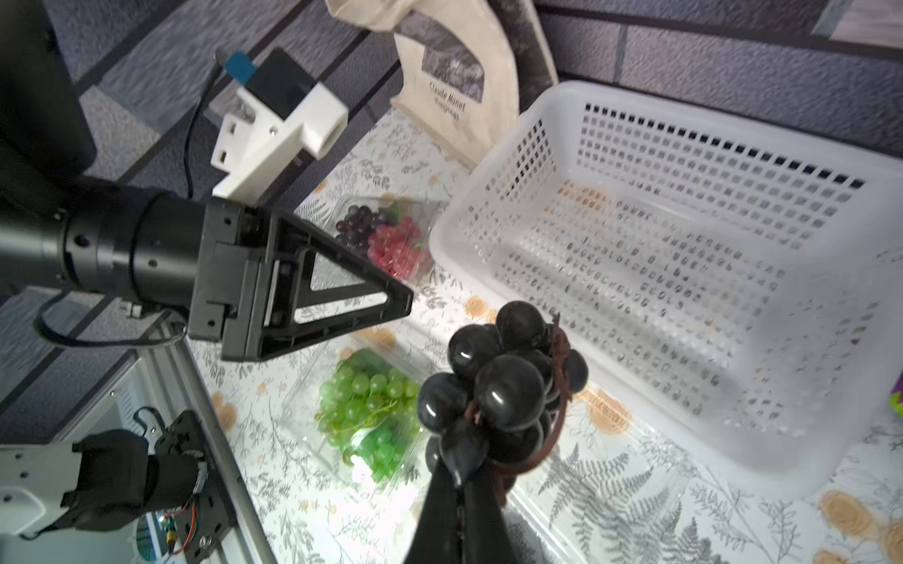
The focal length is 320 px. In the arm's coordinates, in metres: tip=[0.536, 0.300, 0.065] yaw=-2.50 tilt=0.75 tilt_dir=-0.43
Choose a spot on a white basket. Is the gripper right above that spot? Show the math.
White basket: pixel (703, 233)
Where the gripper would land: (456, 464)
Gap right in the picture: about 0.156 m
Gap up in the picture: about 0.153 m
Picture right, in the arm's axes = (cos(yaw), sin(yaw)) = (cos(-2.50), sin(-2.50)) = (-0.801, -0.598)
Picture up, in the arm's axes = (-sin(yaw), cos(yaw)) = (0.598, -0.801)
Move = gap right * picture right + gap up * picture up = 0.156 * (-0.801, -0.598) + 0.153 * (0.598, -0.801) = (-0.033, -0.216) m
Goal = tip + move = (0.536, 0.300) + (-0.033, -0.216) = (0.503, 0.084) m
Distance to move = sqrt((-0.033)^2 + (-0.216)^2) = 0.219 m
Lined up (within 0.02 m)? 0.219 >= 0.02, so no
